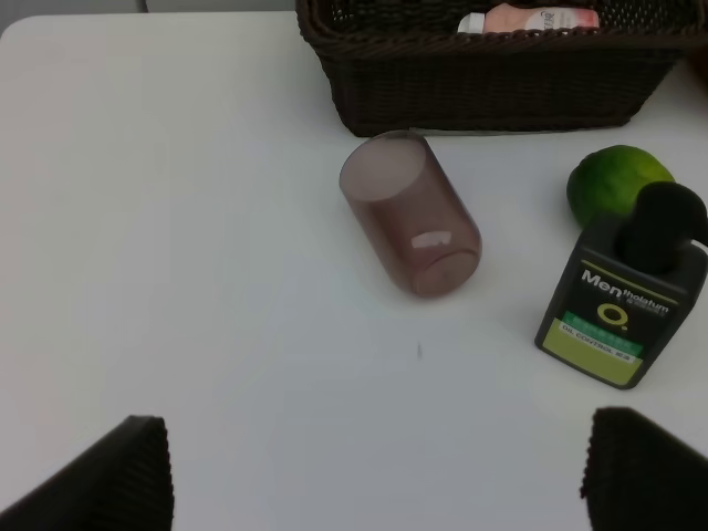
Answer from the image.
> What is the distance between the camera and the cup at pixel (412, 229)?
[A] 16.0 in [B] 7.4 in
[A]
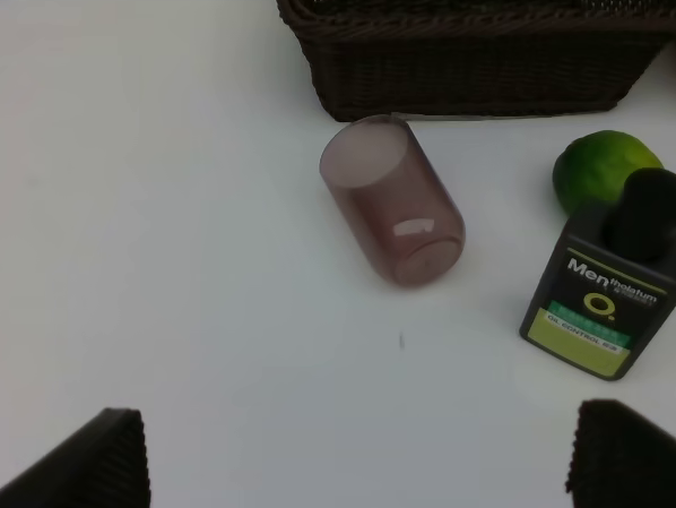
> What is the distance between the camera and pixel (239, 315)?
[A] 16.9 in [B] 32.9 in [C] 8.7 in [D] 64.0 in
[A]
